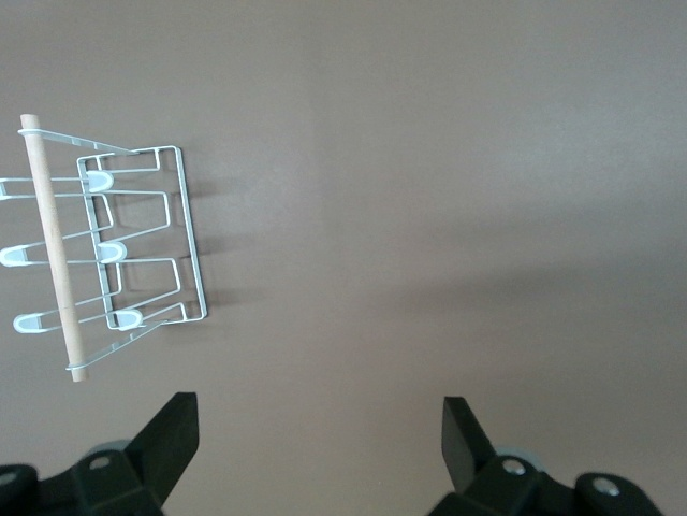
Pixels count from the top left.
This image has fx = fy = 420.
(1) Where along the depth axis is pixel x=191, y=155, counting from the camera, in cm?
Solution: About 53.1 centimeters.
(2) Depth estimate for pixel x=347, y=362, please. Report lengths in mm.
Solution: That's 562 millimeters.
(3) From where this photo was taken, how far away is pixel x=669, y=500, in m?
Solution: The camera is 0.576 meters from pixel x=669, y=500.
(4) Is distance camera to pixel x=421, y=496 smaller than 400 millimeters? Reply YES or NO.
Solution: NO
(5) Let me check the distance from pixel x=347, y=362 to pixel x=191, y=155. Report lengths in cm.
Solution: The distance is about 33.9 centimeters.
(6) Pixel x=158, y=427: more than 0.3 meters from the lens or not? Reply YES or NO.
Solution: NO
